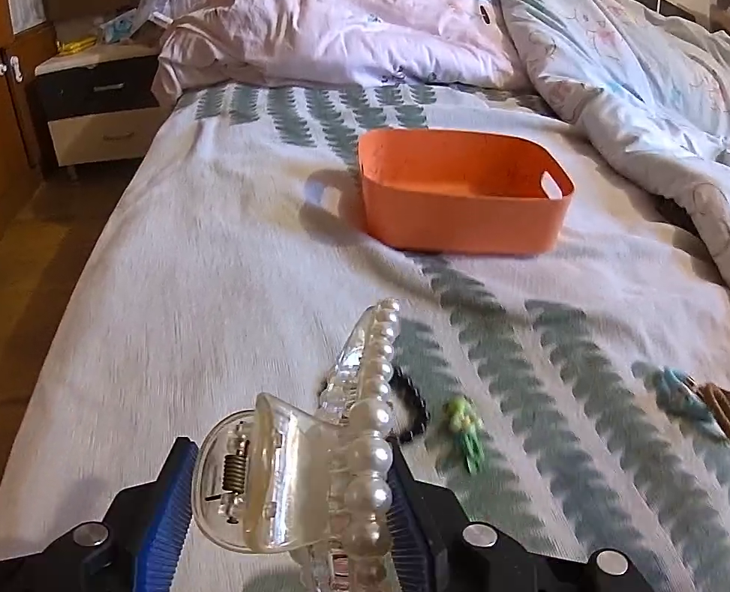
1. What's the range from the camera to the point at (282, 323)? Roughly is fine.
Looking through the camera, the point at (282, 323) is about 32 centimeters away.
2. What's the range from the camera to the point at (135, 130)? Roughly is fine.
Looking through the camera, the point at (135, 130) is about 122 centimeters away.
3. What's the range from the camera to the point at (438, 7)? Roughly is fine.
Looking through the camera, the point at (438, 7) is about 86 centimeters away.
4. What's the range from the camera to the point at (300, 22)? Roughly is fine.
Looking through the camera, the point at (300, 22) is about 69 centimeters away.
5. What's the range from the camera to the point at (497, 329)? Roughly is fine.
Looking through the camera, the point at (497, 329) is about 35 centimeters away.
